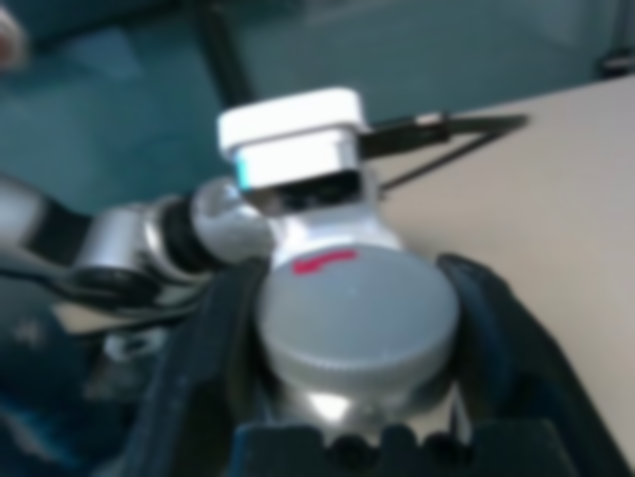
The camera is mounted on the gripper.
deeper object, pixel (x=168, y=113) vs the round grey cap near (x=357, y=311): pixel (x=168, y=113)
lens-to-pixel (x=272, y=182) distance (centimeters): 15.2
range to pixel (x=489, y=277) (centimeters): 10.7
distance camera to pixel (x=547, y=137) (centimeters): 53.9
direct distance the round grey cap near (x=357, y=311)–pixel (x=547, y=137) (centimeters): 54.0
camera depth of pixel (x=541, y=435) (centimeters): 6.3
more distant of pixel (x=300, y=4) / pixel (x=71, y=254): pixel (x=300, y=4)
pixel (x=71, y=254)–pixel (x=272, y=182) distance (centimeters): 25.1
